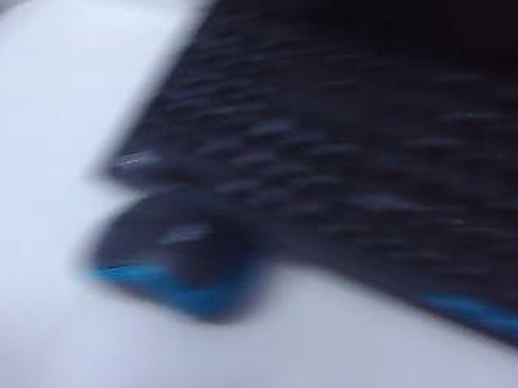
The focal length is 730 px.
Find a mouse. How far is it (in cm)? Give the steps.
Location: (175, 249)
Edges: (112, 222), (257, 279)
Size in the image = √((257 - 112)² + (279 - 222)²) = 156 px
Physical size ≈ 8.2 cm
Distance = focal length · physical size / size in the image = 730 · 8.2 / 156 = 38.4 cm
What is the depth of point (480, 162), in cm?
36.0
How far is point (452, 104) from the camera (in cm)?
38.2
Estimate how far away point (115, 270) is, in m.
0.368
